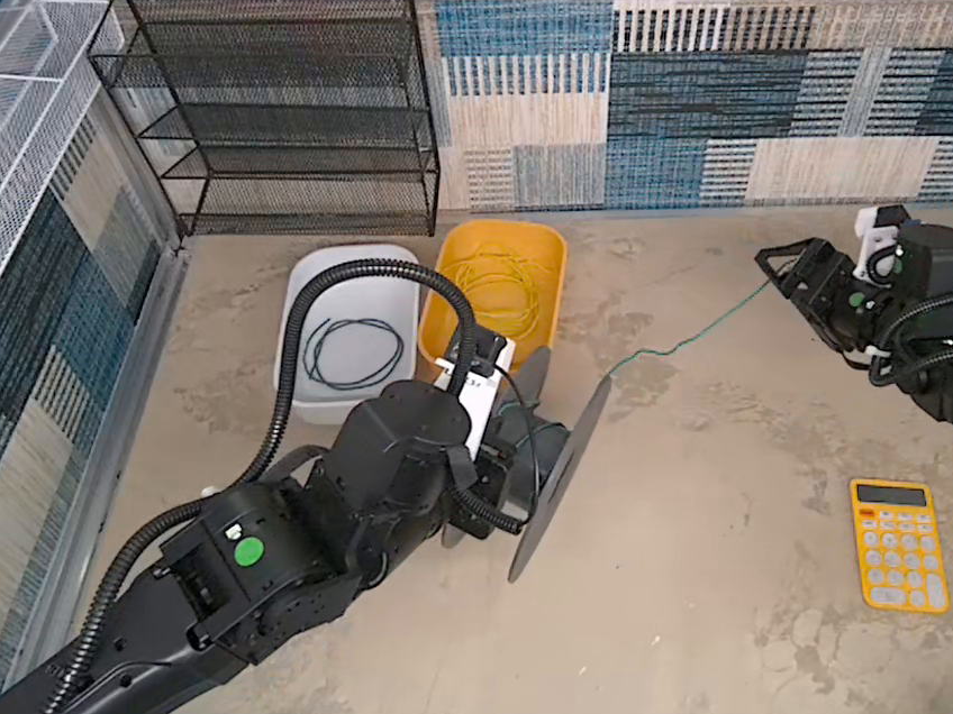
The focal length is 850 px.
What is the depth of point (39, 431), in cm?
94.0
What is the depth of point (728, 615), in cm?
86.9
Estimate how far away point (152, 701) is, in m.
0.43
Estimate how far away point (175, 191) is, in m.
1.22
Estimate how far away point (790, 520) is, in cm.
93.7
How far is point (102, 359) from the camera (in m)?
1.08
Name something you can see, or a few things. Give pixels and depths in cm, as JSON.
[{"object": "black wire shelf rack", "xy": [270, 108], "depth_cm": 112.3}]
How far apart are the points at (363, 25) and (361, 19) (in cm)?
0.9
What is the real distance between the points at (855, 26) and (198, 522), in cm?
95.6
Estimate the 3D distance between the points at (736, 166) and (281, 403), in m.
0.87
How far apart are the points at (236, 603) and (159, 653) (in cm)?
4.2
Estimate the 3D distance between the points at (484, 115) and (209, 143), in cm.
37.6
